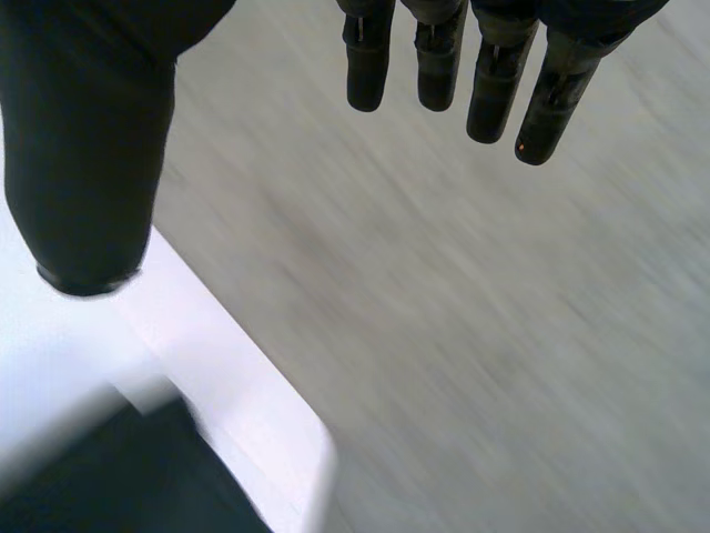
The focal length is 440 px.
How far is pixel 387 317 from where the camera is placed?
0.615 metres

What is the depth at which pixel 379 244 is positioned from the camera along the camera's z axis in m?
0.594

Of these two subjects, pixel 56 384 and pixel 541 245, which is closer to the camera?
pixel 56 384

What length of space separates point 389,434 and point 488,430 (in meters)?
0.144

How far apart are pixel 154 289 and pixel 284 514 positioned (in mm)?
298

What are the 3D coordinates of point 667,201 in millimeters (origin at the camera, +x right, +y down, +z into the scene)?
(393, -76, 538)

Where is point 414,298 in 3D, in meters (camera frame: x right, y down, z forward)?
(0.087, 0.049, 0.605)

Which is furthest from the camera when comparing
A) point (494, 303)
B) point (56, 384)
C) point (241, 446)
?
point (494, 303)

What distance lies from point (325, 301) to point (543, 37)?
1.413 feet

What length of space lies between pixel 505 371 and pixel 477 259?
167mm

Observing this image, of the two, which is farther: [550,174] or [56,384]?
[550,174]

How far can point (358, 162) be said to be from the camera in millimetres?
573

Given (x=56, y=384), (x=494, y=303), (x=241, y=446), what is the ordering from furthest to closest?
1. (x=494, y=303)
2. (x=241, y=446)
3. (x=56, y=384)

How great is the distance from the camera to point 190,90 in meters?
0.579

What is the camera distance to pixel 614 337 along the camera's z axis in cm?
58.3

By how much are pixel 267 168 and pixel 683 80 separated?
516 millimetres

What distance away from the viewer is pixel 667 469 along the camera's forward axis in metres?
0.615

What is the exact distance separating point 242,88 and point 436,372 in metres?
0.470

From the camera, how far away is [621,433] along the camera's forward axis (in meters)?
0.611

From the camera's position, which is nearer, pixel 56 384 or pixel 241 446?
pixel 56 384

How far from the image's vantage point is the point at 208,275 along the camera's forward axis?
634 millimetres

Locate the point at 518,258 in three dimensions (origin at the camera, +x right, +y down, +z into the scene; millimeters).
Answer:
(221, -6, 575)

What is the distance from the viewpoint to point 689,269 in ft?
1.814
